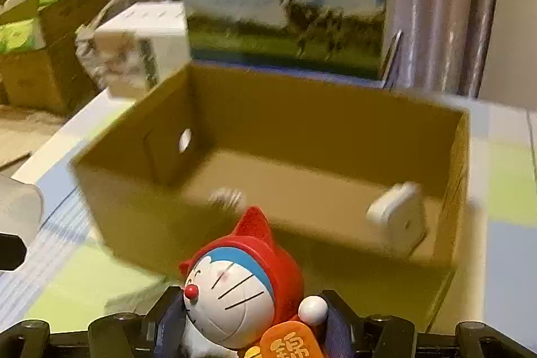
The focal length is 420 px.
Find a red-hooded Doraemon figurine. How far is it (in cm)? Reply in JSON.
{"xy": [244, 284], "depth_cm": 11.7}
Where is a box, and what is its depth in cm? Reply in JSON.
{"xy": [310, 152], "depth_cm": 52.4}
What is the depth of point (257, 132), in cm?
53.9
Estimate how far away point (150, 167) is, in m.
0.492
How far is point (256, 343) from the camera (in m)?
0.117
